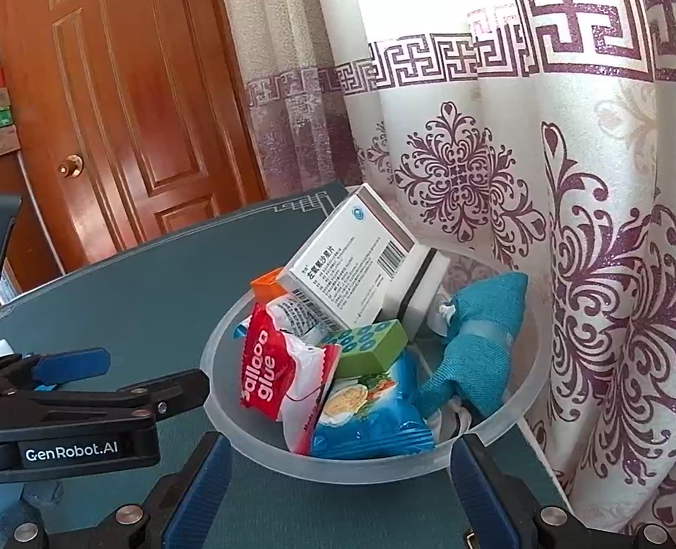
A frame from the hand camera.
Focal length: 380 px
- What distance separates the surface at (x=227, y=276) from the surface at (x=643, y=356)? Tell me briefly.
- Measured in 3D, the distance from the surface at (x=227, y=276) to the surface at (x=643, y=356) is 39.5 centimeters.
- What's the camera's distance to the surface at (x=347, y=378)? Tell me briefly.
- The depth of the surface at (x=347, y=378) is 20.0 centimeters.
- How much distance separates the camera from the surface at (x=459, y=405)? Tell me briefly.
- Looking through the camera, the surface at (x=459, y=405) is about 17.9 centimeters away.
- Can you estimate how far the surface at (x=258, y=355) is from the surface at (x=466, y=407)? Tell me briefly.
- Straight-line distance, the surface at (x=466, y=407) to the surface at (x=258, y=355): 11.7 centimeters.
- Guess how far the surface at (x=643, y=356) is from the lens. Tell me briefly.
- The estimated depth of the surface at (x=643, y=356) from the camera is 9.6 centimeters.
